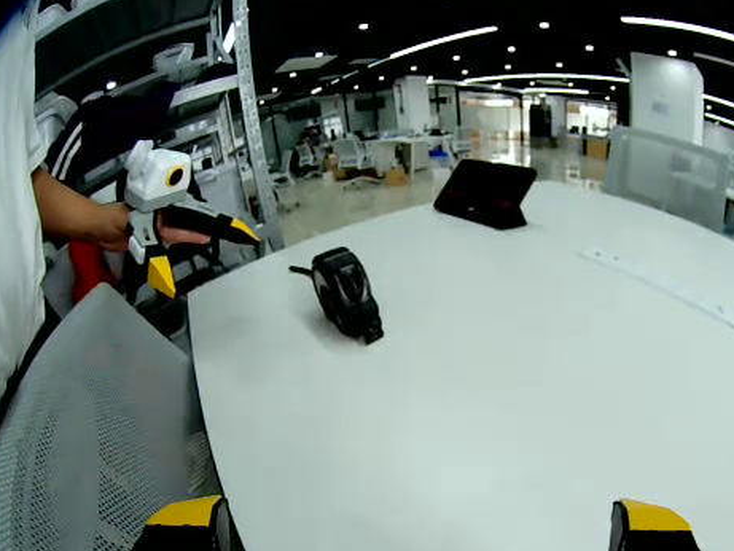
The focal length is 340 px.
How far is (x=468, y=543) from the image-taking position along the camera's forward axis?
14.6 centimetres

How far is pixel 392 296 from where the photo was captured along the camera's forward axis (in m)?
0.423

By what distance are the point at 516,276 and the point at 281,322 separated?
0.315m

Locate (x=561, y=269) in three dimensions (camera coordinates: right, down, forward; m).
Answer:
(0.272, -0.016, 0.422)

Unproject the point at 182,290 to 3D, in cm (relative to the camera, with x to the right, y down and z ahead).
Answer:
(-62.6, 2.4, 101.9)

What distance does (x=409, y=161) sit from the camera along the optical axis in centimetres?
451.0

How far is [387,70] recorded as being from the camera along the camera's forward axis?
17.830 ft

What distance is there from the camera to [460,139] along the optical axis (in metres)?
5.097

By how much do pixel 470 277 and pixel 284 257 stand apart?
363 mm

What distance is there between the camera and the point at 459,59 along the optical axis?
511.0 cm

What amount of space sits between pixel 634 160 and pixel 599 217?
0.601m

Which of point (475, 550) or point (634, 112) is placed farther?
point (634, 112)

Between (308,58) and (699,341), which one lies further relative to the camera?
(308,58)

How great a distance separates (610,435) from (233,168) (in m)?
1.395

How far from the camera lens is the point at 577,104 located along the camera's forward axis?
4.610 m

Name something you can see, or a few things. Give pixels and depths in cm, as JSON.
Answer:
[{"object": "white bench", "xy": [575, 411], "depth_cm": 21.4}]

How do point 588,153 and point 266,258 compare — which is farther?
point 588,153

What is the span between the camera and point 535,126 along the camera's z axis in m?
5.019
